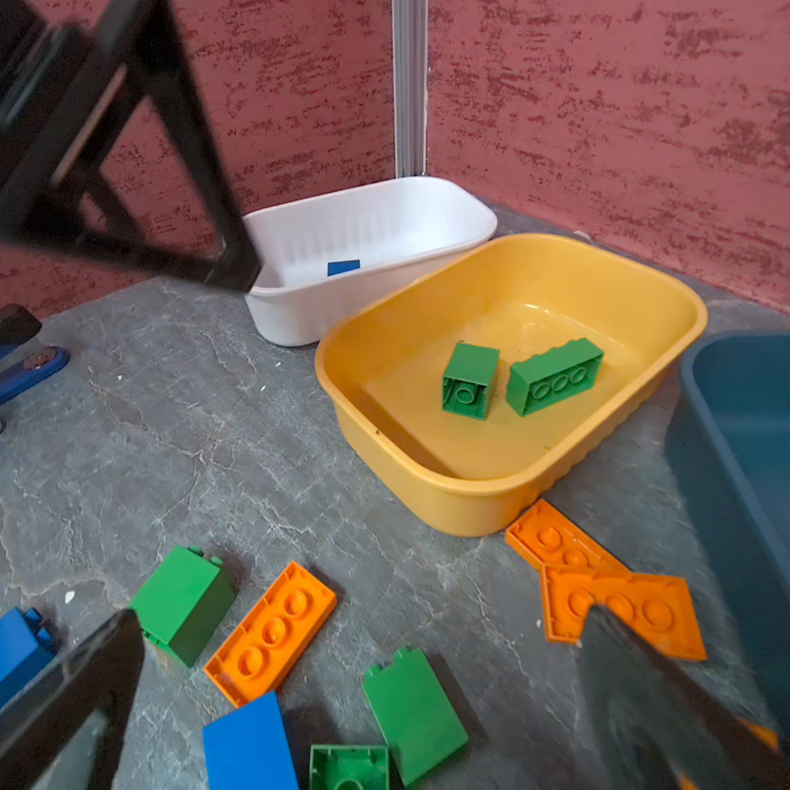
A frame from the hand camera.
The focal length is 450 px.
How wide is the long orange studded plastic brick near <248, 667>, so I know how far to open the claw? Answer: The breadth of the long orange studded plastic brick near <248, 667> is about 3.5 cm.
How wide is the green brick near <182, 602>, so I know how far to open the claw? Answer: The breadth of the green brick near <182, 602> is about 4.2 cm.
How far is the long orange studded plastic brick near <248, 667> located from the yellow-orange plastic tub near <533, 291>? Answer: The estimated distance from the yellow-orange plastic tub near <533, 291> to the long orange studded plastic brick near <248, 667> is 34.3 cm.
